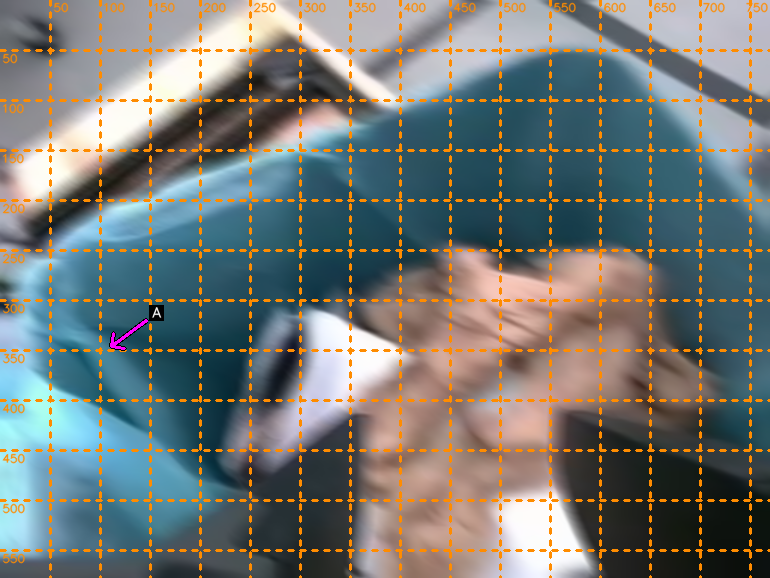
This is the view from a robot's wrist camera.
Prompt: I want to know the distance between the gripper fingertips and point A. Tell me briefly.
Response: Distance from the fingertips to point A: 5.1 inches.

